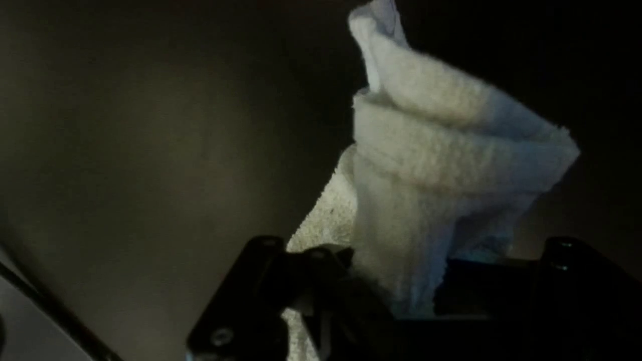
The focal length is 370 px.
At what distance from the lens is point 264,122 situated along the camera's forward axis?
8.37 inches

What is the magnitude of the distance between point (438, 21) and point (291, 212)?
0.447 ft

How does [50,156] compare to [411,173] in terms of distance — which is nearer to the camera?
[411,173]

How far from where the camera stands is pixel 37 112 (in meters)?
0.24

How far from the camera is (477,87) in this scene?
0.11 metres

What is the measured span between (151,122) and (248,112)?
6.4cm

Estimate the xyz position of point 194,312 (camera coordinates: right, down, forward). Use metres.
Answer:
(-0.105, 0.107, 0.302)

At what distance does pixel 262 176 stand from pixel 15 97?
16.7 centimetres

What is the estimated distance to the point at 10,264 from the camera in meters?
0.32

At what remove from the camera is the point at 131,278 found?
29.7 centimetres

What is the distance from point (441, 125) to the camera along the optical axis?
0.366ft

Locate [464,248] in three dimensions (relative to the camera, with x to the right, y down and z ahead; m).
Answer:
(0.049, 0.023, 0.128)

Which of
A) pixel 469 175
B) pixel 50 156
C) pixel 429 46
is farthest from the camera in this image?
pixel 50 156

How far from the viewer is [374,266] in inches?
4.75

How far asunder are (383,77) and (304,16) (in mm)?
81

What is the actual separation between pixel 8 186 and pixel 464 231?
31.9 centimetres

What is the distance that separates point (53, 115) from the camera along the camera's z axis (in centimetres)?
23.7

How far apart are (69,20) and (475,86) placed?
0.717ft

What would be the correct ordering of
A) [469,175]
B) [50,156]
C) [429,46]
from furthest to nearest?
1. [50,156]
2. [429,46]
3. [469,175]

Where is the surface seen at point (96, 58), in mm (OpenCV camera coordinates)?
(-131, -72, 213)

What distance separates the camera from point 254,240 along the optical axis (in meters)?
0.13

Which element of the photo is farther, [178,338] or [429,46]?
[178,338]

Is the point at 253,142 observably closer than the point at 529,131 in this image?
No
